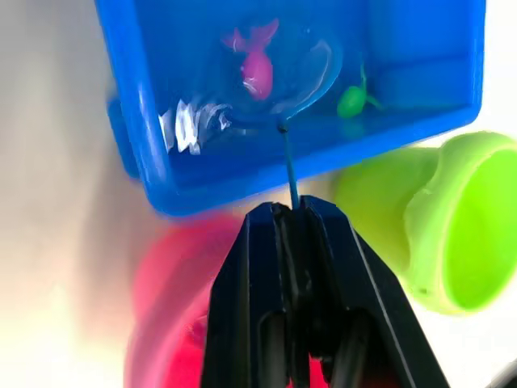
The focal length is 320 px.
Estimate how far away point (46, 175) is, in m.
0.142
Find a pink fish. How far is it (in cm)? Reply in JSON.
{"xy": [257, 66], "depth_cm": 16.9}
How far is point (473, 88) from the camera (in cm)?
17.9
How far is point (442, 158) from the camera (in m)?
0.162
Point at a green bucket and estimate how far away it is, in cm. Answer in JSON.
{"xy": [435, 209], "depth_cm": 15.3}
